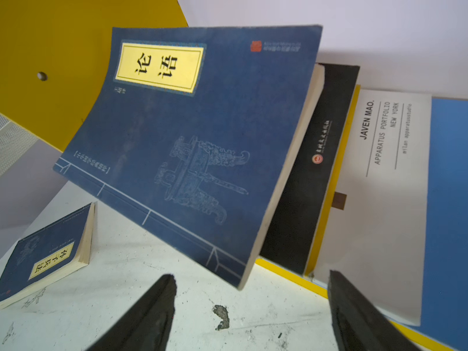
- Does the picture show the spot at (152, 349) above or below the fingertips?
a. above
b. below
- b
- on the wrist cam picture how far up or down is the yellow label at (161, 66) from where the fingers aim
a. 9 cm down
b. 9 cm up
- b
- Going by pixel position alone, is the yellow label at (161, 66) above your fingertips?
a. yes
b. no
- a
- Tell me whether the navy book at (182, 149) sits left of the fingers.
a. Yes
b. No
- a
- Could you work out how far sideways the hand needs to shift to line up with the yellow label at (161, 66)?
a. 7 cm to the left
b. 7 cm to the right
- a
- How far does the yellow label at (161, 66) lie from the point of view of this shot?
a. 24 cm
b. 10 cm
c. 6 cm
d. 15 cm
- d
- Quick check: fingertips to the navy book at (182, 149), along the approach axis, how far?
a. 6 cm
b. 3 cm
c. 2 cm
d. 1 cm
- a
